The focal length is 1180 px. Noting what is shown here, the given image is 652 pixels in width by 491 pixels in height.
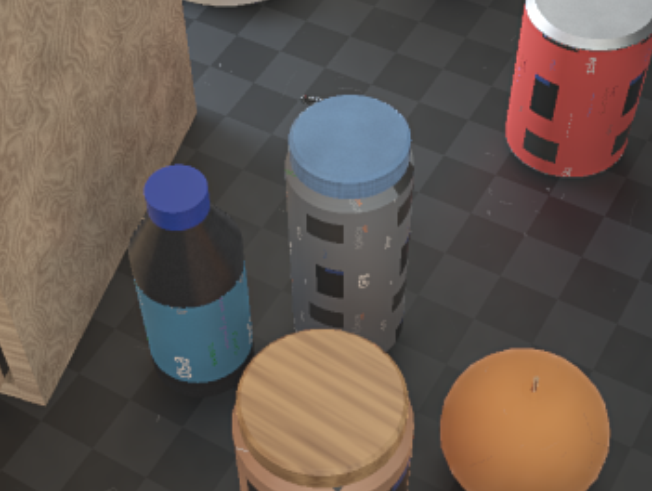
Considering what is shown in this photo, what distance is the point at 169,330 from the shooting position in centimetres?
59.5

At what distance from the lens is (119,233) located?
0.69 metres

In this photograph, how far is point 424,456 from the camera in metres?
0.62

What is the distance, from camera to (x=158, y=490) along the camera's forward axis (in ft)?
1.99

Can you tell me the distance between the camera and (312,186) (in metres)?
0.55

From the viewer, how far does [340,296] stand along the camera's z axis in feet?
1.97

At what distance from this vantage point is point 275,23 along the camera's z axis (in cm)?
83.5

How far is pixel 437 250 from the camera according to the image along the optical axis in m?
0.70
